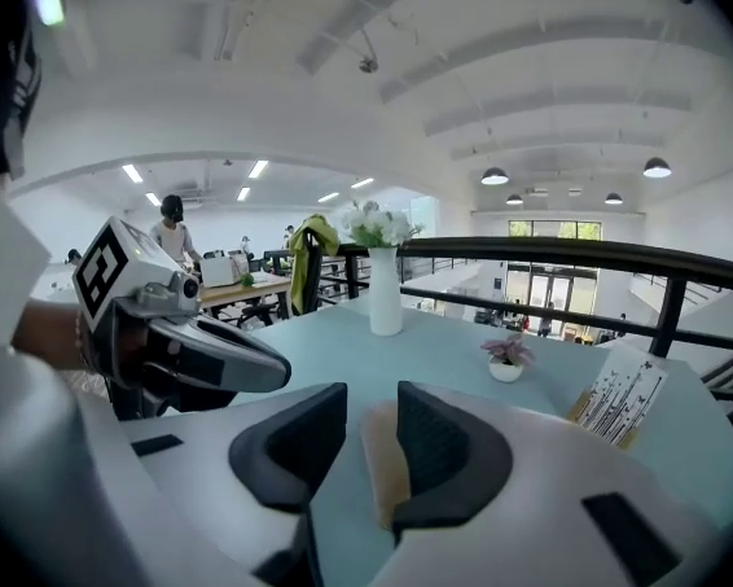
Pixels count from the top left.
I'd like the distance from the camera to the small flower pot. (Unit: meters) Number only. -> 0.29
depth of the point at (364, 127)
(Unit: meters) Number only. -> 2.54
